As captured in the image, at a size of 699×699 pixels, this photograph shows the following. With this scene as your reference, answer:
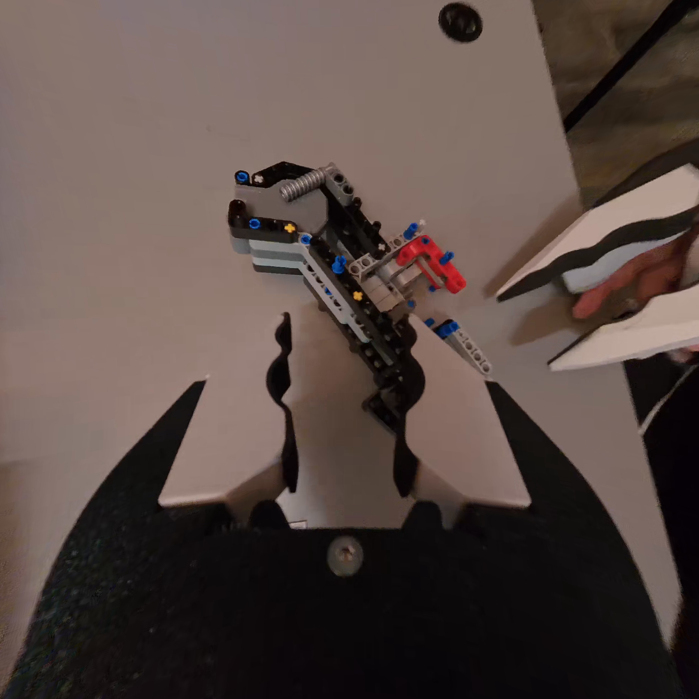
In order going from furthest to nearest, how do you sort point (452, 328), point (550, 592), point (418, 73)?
1. point (418, 73)
2. point (452, 328)
3. point (550, 592)

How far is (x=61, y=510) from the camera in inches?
6.68

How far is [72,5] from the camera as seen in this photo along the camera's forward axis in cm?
20.1

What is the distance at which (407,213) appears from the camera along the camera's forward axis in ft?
0.69

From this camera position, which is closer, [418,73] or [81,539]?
[81,539]

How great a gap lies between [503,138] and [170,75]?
9.42 inches

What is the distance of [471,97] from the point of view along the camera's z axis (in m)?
0.23

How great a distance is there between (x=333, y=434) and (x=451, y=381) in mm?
115

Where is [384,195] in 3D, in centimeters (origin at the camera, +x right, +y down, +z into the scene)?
(2.5, -10.8, 21.2)

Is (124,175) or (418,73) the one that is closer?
(124,175)

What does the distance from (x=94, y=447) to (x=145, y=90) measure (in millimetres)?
232

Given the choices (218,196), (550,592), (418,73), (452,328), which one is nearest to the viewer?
(550,592)

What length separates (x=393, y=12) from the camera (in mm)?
226

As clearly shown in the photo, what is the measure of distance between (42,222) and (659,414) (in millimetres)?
511

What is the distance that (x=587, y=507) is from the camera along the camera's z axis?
61mm

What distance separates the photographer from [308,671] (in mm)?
39

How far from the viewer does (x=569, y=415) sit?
0.687 ft

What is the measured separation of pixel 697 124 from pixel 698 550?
70.50 inches

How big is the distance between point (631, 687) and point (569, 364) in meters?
0.14

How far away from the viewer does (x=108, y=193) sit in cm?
19.1

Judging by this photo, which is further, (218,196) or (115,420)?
(218,196)

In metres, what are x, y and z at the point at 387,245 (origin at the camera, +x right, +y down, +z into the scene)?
(0.021, -0.058, 0.167)

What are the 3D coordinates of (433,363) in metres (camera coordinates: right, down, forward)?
(0.028, 0.005, 0.102)
